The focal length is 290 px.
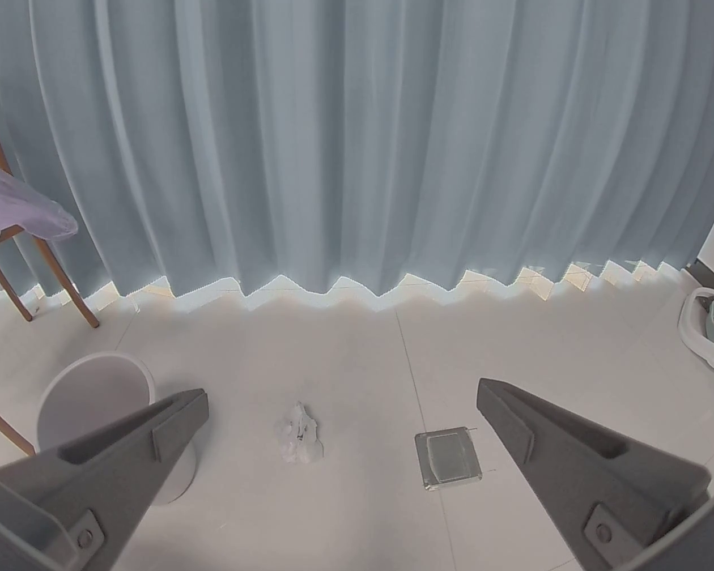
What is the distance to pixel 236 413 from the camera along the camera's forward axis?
0.597 m

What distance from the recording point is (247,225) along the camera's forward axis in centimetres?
71.2

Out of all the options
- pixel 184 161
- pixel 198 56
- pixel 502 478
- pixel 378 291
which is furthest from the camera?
pixel 378 291

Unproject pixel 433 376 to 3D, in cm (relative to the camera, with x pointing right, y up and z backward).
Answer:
(18.3, -22.0, -69.1)

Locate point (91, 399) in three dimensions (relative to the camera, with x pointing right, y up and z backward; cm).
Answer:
(-48.1, -22.5, -40.8)

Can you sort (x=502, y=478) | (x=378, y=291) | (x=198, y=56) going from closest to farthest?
(x=198, y=56), (x=502, y=478), (x=378, y=291)

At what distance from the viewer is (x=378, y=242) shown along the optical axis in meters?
0.752

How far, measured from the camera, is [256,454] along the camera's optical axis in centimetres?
53.7

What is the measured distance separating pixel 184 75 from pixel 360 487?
3.061ft

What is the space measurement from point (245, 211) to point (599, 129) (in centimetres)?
94.7

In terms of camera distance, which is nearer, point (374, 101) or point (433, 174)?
point (374, 101)

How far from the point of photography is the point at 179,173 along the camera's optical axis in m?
0.624

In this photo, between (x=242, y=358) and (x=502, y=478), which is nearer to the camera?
(x=502, y=478)

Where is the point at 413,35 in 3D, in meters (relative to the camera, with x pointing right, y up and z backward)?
(0.115, 0.474, -0.439)

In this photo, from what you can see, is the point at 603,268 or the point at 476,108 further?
the point at 603,268

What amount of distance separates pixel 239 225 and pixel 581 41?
3.072 feet

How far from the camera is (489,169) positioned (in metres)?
0.647

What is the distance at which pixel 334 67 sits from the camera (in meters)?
0.496

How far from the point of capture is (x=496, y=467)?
521 millimetres

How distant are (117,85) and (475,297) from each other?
1.095 metres

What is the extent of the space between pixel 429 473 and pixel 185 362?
2.035 feet

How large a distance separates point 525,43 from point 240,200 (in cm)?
75.3

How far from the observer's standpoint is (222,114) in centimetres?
51.0
